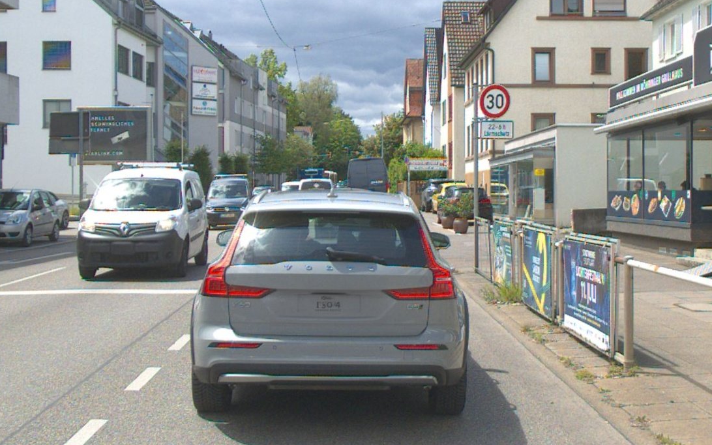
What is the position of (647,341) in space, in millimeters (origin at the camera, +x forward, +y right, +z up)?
(10185, 2825, -1095)

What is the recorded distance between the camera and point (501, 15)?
5113 cm

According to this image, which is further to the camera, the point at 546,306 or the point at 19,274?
the point at 19,274

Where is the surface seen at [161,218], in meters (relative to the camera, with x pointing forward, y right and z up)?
(17.61, -3.24, 0.06)

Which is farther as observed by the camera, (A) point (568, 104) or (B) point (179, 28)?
(B) point (179, 28)

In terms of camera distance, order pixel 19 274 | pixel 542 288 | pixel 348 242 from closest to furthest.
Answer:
pixel 348 242 < pixel 542 288 < pixel 19 274

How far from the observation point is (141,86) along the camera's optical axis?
66.8 metres

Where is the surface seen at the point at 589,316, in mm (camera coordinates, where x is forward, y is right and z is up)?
(9936, 2211, -846)

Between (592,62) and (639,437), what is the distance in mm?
43014

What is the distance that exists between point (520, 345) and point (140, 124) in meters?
46.2

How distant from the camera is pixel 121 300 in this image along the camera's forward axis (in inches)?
564

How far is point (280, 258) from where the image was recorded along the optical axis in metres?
6.91

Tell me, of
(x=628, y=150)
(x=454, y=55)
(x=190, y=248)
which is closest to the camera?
(x=190, y=248)

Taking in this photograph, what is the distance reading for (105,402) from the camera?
7.40 m

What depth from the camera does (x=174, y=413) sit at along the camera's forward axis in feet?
23.7

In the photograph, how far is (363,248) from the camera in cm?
796

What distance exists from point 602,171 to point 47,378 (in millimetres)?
26257

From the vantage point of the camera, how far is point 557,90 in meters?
47.8

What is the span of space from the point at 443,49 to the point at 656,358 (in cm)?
6192

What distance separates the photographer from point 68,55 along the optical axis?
65082 millimetres

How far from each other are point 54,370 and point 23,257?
53.2ft

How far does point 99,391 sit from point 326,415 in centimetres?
192

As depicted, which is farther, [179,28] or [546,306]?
[179,28]
